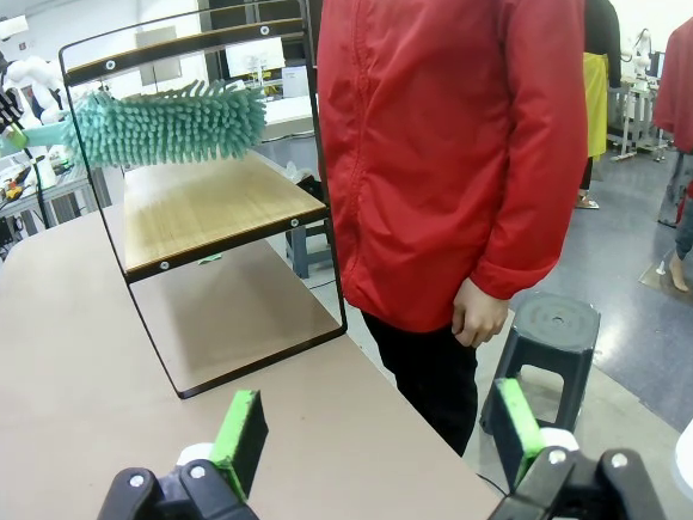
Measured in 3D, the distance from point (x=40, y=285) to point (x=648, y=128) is 542.5 centimetres.
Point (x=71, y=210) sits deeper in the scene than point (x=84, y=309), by 171.5 centimetres.
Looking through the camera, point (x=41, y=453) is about 35.5 centimetres away.
